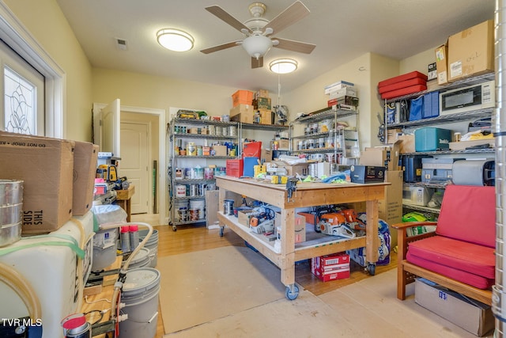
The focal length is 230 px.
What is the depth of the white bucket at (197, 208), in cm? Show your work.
Opposite edges: (197, 199), (197, 220)
Real span ≈ 38.2 cm
Span in pixels = 220 - 199 = 21 px
Depth = focal length * real span / span in pixels = 230 * 38.2 / 21 = 418.4 cm
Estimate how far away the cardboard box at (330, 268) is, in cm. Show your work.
Opposite edges: (310, 270), (350, 264)
Real span ≈ 37.8 cm
Span in pixels = sqrt((350 - 310)^2 + (270 - 264)^2) = 40 px
Depth = focal length * real span / span in pixels = 230 * 37.8 / 40 = 217.3 cm
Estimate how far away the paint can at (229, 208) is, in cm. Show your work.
Opposite edges: (228, 199), (228, 215)
Real span ≈ 22.2 cm
Span in pixels = 215 - 199 = 16 px
Depth = focal length * real span / span in pixels = 230 * 22.2 / 16 = 319.1 cm
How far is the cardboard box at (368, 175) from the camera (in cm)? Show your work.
Opposite edges: (350, 173), (384, 175)
Real span ≈ 33.7 cm
Span in pixels = sqrt((384 - 350)^2 + (175 - 173)^2) = 34 px
Depth = focal length * real span / span in pixels = 230 * 33.7 / 34 = 228.0 cm
